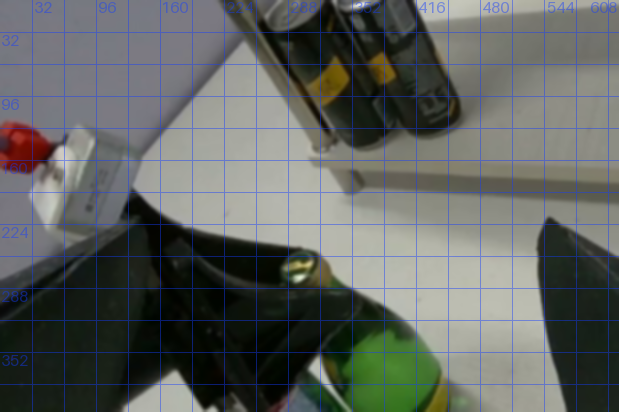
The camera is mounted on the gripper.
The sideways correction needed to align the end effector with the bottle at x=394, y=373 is 2.4 cm to the right.
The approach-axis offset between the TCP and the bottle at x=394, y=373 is 9.1 cm.
